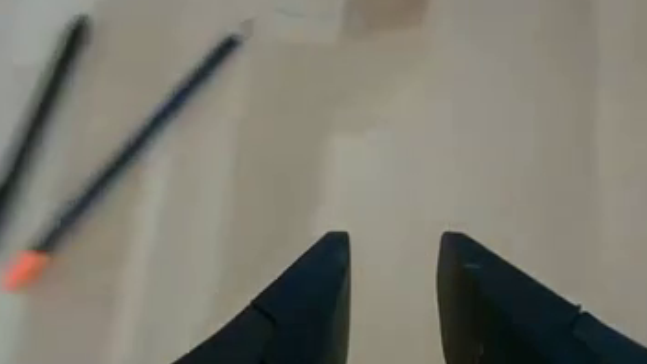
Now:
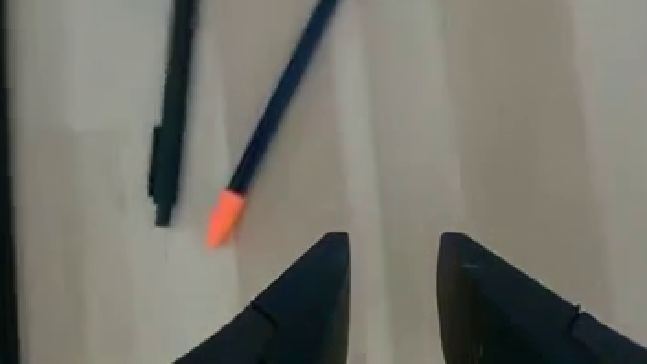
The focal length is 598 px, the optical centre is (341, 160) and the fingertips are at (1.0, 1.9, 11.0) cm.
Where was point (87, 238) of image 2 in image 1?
out of view
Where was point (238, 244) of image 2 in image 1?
[33, 292]
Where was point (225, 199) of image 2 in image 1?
[30, 253]
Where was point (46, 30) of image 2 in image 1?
out of view
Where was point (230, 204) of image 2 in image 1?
[34, 258]
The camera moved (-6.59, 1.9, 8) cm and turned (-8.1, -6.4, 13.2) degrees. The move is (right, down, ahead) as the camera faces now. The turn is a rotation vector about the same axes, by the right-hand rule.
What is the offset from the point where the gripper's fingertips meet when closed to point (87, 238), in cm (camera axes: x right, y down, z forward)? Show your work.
Match in image 1: out of view, so can't triangulate
Estimated depth ≈ 25.5 cm
Right of the camera = (x − centre x) × depth ÷ focal length = (87 − 341) × 25.5 ÷ 598 = -10.8 cm
Down from the camera = (y − centre y) × depth ÷ focal length = (238 − 160) × 25.5 ÷ 598 = 3.3 cm
Offset = (right, down, depth) − fingertips = (-10.8, 3.3, 25.5) − (1.0, 1.9, 11.0) = (-11.8, 1.4, 14.5) cm
Between the fingers? no
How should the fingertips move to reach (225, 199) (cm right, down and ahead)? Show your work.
Match in image 1: (30, 253)
Lens distortion: small
With the camera's turn undone = (30, 253) rotated by (8.1, 6.4, -13.2) degrees = (133, 223)
Disparity in x = 133 − 225 = -92 px
Pixels from centre = 133 − 341 = -208 px
Depth = (focal length × move right − pixels from centre × move ahead) ÷ disparity = (598 × (-6.59) − (-208) × 8) ÷ (-92) = (-3940.82 − (-1664)) ÷ (-92) = -2276.82 ÷ (-92) = 24.7 cm
Right of the camera = (x − centre x) × depth ÷ focal length = (225 − 341) × 24.7 ÷ 598 = -4.8 cm
Down from the camera = (y − centre y) × depth ÷ focal length = (199 − 160) × 24.7 ÷ 598 = 1.6 cm
Offset = (right, down, depth) − fingertips = (-4.8, 1.6, 24.7) − (1.0, 1.9, 11.0) = (-5.8, -0.3, 13.7) cm
Between the fingers? no
